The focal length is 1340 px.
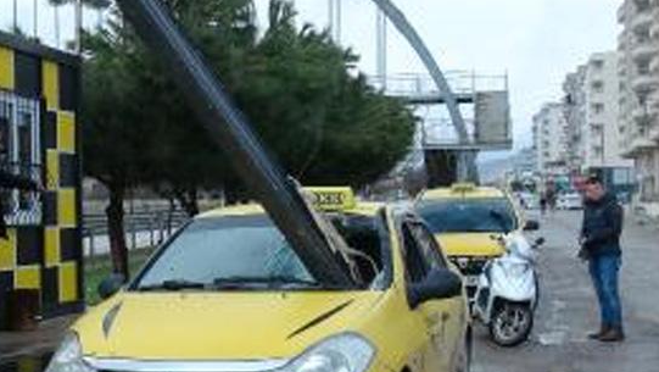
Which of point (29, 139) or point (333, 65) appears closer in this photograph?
point (29, 139)

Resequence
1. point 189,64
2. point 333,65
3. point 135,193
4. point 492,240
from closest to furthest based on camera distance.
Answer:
1. point 189,64
2. point 492,240
3. point 135,193
4. point 333,65

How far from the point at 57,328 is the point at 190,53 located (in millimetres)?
5115

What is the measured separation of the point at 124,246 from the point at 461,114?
5192 cm

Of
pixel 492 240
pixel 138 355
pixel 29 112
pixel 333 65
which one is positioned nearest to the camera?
pixel 138 355

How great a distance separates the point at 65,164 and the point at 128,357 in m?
7.38

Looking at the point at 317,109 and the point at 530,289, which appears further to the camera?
the point at 317,109

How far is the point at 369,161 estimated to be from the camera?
39939 mm

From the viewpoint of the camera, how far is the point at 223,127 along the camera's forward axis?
291 inches

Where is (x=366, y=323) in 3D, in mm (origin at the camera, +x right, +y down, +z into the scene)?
(177, 670, 6557)

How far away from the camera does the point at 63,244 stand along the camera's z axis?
1309 cm

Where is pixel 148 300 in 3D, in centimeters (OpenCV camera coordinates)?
(-97, 61, 710)

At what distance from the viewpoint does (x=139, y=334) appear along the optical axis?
20.9 ft

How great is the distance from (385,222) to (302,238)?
0.98m

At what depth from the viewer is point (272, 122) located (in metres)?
24.1

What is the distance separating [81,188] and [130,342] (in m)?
7.45

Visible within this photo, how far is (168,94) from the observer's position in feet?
67.3

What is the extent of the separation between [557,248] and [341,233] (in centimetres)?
3394

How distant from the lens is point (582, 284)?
24.6 meters

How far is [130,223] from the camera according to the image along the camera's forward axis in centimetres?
3874

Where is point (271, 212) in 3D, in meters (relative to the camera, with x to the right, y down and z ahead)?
(-0.32, 0.15, 7.38)

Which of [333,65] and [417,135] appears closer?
[333,65]

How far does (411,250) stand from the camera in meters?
8.62
